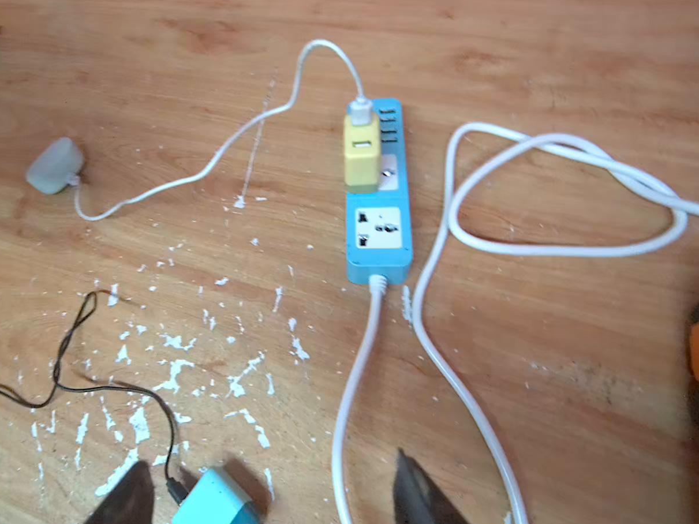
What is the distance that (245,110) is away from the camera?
16.12 inches

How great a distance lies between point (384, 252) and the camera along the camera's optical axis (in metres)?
0.304

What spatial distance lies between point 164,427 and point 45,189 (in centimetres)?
26.9

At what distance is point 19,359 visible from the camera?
0.293 metres

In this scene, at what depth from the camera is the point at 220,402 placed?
284 mm

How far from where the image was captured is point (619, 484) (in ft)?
0.892

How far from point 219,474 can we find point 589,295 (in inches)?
11.40

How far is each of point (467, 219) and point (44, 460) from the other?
386mm

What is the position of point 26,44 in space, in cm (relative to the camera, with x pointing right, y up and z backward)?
(-46.1, 29.2, -47.7)

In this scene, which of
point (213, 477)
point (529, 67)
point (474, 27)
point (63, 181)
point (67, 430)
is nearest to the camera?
point (213, 477)

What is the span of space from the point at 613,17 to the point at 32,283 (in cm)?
63.0

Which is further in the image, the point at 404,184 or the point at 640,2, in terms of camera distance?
the point at 640,2

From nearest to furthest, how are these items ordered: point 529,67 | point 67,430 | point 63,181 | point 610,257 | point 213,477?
point 213,477, point 67,430, point 610,257, point 63,181, point 529,67

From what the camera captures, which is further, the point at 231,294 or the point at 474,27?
the point at 474,27

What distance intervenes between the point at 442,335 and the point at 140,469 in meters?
0.253

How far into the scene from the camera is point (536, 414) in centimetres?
28.7

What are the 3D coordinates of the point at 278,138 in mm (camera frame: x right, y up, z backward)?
(-75, 118, -392)

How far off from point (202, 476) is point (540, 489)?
213 millimetres

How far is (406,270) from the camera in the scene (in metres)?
0.307

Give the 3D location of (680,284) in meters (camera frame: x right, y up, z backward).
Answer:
(0.228, -0.015, -0.326)

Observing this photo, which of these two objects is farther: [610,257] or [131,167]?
[131,167]

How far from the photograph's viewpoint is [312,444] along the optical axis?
275mm

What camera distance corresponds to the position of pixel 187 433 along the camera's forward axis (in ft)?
0.899
